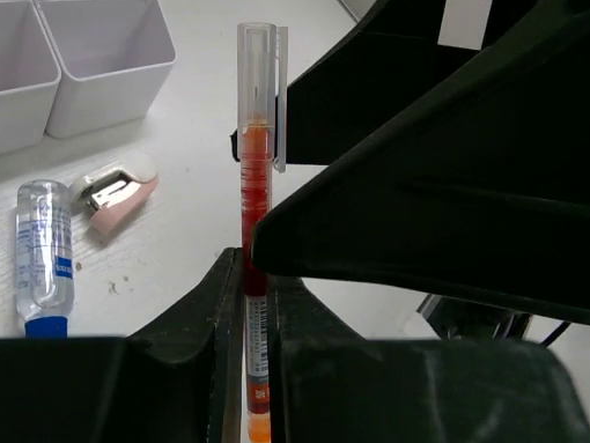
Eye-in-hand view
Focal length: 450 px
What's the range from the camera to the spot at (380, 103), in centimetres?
approx. 17.4 centimetres
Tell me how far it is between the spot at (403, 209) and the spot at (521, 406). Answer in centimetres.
approx. 6.7 centimetres
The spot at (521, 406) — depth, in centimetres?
approx. 3.2 centimetres
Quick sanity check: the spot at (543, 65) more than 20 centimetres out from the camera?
no
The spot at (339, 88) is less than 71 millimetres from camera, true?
no
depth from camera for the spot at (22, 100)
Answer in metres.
approx. 0.268 metres
